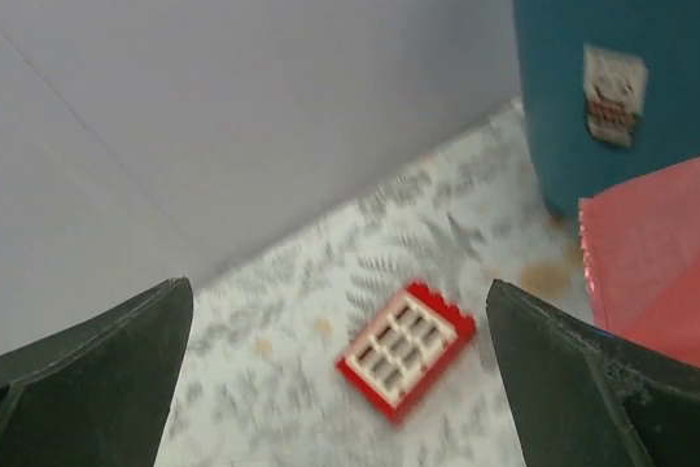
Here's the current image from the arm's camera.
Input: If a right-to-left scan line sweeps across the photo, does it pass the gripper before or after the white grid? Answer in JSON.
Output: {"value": "after"}
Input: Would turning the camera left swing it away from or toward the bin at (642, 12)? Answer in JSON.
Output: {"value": "away from"}
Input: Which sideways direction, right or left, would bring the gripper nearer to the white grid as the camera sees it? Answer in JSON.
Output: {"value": "right"}
